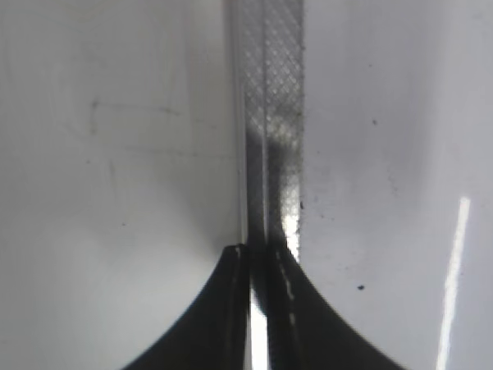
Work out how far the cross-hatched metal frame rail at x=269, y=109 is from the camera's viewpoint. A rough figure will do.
11 centimeters

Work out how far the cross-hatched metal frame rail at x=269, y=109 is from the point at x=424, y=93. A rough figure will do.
5 centimeters

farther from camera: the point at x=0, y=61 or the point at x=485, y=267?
The point at x=485, y=267

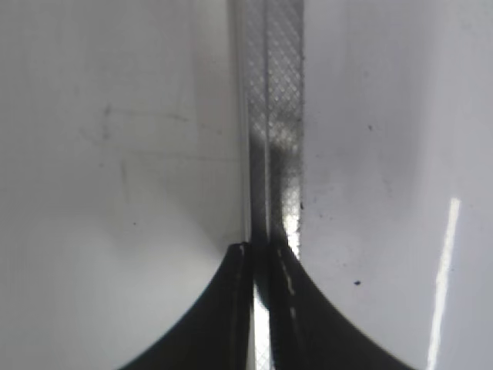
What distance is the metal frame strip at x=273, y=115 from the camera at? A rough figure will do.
11 centimeters

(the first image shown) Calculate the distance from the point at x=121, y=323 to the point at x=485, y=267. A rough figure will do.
12 centimeters

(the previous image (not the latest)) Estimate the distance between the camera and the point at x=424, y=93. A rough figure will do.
12 centimeters

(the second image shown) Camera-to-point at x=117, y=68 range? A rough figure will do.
10 centimeters

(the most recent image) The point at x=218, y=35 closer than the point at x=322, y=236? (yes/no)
Yes

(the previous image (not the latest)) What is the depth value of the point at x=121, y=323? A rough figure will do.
13 centimeters

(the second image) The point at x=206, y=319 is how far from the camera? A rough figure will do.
8 centimeters

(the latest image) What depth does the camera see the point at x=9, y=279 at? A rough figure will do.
12 centimeters

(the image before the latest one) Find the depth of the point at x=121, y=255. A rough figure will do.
12 centimeters

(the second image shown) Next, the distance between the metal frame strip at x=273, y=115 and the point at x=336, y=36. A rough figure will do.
3 centimeters

